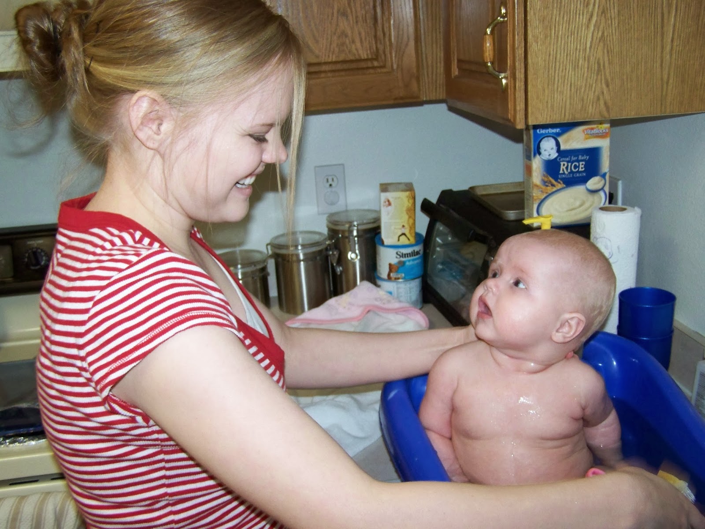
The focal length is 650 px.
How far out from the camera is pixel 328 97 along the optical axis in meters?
1.38

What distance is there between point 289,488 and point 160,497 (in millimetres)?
242

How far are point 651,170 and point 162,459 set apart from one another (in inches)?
42.6

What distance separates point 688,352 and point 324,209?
966mm

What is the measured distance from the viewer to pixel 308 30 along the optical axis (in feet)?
4.34

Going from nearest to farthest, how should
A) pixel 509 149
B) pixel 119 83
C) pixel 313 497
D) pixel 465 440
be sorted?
pixel 313 497, pixel 119 83, pixel 465 440, pixel 509 149

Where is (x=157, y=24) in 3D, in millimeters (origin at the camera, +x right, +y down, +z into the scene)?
(-204, -250, 677)

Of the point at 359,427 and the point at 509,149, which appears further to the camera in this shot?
the point at 509,149

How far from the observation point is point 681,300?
1.23 meters

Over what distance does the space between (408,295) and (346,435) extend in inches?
20.9

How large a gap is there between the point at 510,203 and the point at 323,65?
52 centimetres

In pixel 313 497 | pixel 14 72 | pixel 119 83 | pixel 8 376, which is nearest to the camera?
pixel 313 497

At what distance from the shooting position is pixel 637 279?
1.38 metres

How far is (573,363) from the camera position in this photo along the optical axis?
998 mm

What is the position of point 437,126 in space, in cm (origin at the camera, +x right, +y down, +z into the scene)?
(23, -37, 175)

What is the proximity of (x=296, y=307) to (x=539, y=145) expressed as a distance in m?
0.73

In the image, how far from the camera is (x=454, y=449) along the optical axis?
3.35ft

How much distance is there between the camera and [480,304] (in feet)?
3.25

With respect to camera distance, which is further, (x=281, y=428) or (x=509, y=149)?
(x=509, y=149)

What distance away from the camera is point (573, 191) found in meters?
1.32

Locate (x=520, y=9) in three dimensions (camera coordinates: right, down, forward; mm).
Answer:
(253, -385, 979)

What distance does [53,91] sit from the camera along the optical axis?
2.78 ft

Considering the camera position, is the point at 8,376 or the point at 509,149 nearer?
the point at 8,376
